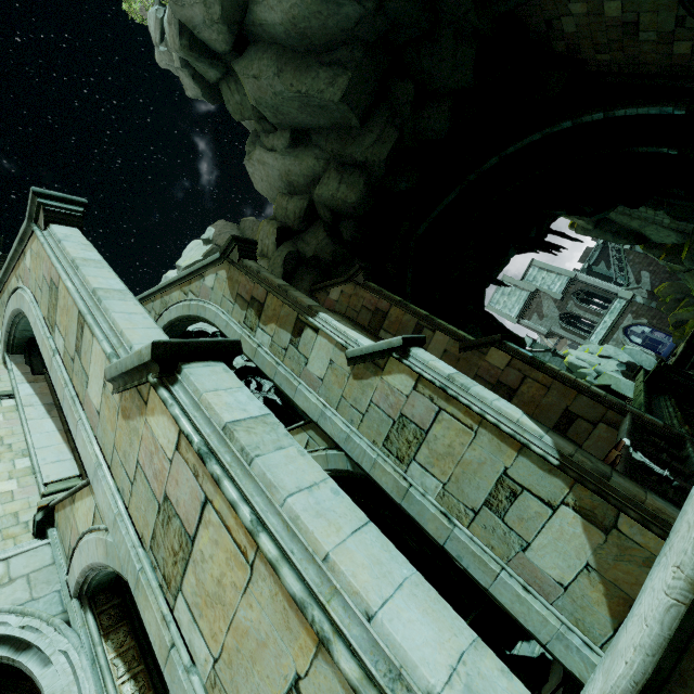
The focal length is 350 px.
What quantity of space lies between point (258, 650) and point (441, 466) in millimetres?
4282

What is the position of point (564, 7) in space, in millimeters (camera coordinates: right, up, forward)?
(5933, 9276, 9469)

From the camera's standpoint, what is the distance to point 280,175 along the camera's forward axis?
16406 millimetres

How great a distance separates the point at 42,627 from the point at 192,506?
5481 millimetres

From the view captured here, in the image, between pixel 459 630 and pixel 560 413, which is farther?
pixel 560 413

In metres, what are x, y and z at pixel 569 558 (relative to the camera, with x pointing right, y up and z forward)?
(3.10, -2.95, 4.83)

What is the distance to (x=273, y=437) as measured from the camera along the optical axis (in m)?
2.84

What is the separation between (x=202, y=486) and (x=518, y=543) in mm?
4853

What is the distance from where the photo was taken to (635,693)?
5.14 feet

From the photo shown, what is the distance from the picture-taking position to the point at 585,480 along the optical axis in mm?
4629

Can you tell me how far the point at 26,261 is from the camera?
7.82 metres

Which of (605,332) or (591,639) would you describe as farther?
(605,332)

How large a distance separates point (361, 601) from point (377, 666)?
28 cm

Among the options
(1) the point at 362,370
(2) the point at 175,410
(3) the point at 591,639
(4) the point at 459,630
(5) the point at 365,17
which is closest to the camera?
(4) the point at 459,630

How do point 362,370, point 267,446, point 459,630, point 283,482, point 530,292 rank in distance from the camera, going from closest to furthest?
point 459,630
point 283,482
point 267,446
point 362,370
point 530,292

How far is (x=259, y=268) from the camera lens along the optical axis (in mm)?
9680

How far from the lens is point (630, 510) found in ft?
14.3

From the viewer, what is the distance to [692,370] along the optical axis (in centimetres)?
2370

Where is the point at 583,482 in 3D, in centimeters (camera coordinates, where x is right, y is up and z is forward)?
(316, -180, 462)

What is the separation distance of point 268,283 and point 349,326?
2754 mm

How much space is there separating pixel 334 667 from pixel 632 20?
573 inches

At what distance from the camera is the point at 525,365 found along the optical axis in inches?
411
